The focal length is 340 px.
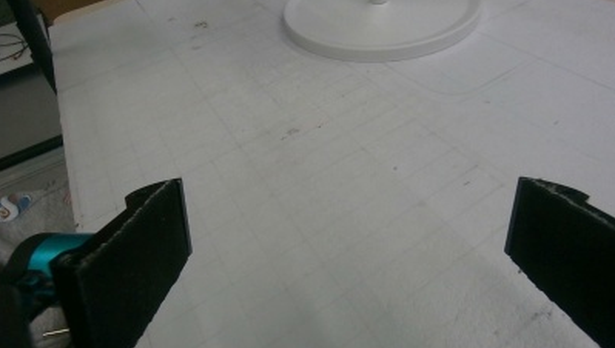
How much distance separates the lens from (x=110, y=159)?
0.869 ft

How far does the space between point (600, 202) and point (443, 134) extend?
0.095 meters

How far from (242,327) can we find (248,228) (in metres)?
0.058

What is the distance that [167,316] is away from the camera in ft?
0.576

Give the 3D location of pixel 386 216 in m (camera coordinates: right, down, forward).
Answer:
(0.046, 0.025, 0.198)

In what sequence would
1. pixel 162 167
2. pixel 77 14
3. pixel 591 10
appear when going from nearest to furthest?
pixel 162 167 < pixel 591 10 < pixel 77 14

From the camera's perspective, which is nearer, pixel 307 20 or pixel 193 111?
pixel 193 111

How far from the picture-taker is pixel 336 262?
0.183m

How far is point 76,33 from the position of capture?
1.439ft

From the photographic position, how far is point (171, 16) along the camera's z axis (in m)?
0.432

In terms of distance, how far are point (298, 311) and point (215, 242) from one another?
0.067 metres

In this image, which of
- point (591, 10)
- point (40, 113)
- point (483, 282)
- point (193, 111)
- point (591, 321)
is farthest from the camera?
point (40, 113)

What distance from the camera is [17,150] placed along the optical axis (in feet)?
4.220

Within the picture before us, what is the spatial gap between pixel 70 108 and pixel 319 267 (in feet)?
0.970

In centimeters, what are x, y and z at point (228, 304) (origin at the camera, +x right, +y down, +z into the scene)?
(-4.1, 6.9, 17.6)

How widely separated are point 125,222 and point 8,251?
0.338 meters

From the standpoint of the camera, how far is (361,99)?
27.1 centimetres

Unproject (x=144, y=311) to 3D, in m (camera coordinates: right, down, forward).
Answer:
(-0.037, 0.031, 0.075)

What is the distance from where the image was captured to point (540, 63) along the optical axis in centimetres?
27.2

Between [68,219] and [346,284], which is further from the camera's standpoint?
[68,219]

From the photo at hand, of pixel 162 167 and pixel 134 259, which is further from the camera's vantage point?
pixel 162 167

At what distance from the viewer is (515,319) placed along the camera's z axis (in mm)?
152

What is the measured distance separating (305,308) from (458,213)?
0.334ft
